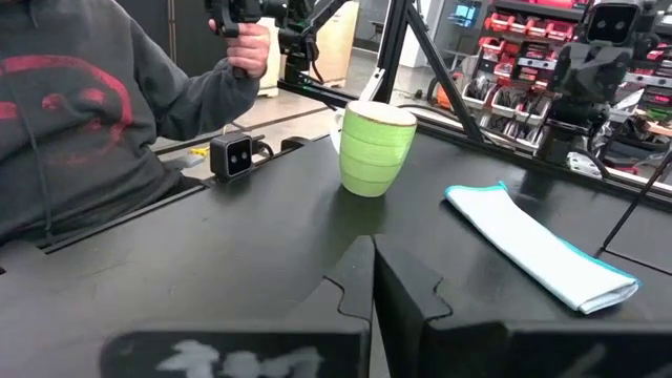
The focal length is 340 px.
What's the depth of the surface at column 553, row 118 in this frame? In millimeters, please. 604 millimeters.
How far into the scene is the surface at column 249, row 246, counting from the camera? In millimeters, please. 324 millimeters.
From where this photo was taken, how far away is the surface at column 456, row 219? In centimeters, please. 42.9 centimeters.
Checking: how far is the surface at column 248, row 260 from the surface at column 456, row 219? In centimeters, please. 26.2 centimeters.
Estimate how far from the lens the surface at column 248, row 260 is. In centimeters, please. 30.7 centimeters.
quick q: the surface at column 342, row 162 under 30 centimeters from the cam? No.
